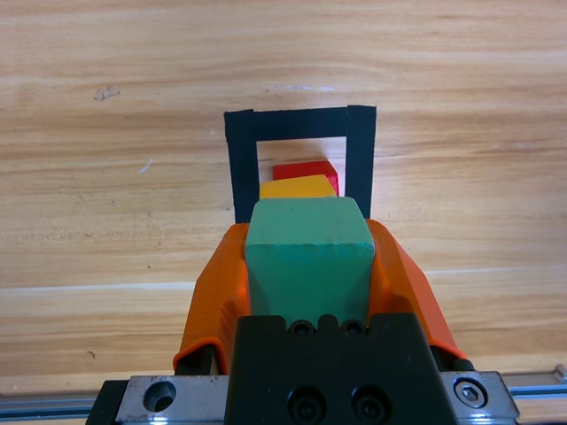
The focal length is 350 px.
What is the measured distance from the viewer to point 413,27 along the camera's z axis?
21.7cm

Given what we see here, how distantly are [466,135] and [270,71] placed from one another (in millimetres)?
142

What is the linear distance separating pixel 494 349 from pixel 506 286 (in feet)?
0.219

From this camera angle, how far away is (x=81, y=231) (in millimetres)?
264

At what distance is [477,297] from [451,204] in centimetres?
9.1

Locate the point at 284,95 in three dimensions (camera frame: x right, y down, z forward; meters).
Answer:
(0.001, -0.080, 0.231)

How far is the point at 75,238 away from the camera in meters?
0.266

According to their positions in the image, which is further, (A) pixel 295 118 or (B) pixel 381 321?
(A) pixel 295 118

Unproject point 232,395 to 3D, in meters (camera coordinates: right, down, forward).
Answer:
(-0.009, 0.033, 0.064)

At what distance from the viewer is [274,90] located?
0.230 meters

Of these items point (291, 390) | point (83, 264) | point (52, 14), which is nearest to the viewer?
point (291, 390)

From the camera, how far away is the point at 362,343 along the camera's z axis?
2.91 inches

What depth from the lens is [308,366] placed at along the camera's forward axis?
0.069 m

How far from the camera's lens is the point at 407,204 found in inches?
10.24

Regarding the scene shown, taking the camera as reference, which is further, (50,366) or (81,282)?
(50,366)

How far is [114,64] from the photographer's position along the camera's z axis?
222 mm

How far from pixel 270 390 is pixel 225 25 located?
0.709ft

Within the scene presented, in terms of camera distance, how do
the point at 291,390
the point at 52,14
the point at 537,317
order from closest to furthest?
the point at 291,390 → the point at 52,14 → the point at 537,317

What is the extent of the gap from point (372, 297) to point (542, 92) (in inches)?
8.55

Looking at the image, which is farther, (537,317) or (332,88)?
(537,317)

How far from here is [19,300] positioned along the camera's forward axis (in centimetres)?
28.5

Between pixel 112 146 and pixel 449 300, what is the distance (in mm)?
290

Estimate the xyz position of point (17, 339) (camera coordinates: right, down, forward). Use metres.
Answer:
(-0.230, 0.108, 0.299)
